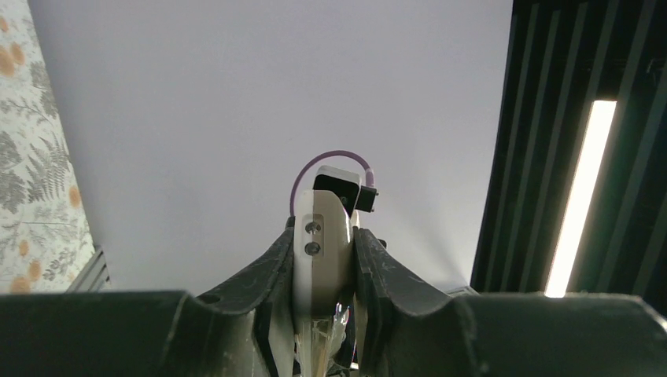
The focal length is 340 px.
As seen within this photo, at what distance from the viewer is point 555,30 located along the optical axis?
6.247ft

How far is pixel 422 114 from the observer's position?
0.797 m

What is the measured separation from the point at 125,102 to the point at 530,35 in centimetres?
227.3

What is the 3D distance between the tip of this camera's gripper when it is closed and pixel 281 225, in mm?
651

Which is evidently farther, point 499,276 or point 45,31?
point 499,276

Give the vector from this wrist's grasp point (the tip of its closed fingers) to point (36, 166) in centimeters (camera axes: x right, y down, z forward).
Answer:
(-44.1, -5.6, 34.7)

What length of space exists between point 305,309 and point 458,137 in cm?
82.1

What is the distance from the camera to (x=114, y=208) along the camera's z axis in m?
0.670

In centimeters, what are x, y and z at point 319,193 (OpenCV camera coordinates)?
(-0.6, 0.1, 12.5)

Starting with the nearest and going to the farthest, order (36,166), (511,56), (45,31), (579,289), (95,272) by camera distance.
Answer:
(36,166)
(45,31)
(95,272)
(579,289)
(511,56)

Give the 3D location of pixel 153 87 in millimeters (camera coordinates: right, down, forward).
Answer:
(-339, -196, 627)

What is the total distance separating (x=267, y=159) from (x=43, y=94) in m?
0.384

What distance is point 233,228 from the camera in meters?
0.755

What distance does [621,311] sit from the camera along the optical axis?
0.111 feet

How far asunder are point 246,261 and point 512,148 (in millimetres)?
2100

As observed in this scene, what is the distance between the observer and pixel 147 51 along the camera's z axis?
1.993ft

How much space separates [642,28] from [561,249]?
3.896 feet

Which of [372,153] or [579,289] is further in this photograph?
[579,289]

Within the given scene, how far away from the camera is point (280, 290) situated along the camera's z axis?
0.081 meters

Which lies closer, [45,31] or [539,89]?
[45,31]

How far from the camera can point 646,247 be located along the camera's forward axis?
164.6 cm

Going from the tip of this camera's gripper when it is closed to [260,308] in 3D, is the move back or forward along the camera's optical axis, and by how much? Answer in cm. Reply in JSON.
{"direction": "back", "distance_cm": 8.4}

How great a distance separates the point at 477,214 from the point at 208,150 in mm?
720

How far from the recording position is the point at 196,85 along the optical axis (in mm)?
646

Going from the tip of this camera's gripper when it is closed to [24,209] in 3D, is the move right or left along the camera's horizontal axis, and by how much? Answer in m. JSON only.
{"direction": "left", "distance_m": 0.422}

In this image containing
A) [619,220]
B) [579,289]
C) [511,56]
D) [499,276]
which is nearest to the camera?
[619,220]

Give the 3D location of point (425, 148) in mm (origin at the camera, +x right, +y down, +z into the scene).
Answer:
(222, -108, 828)
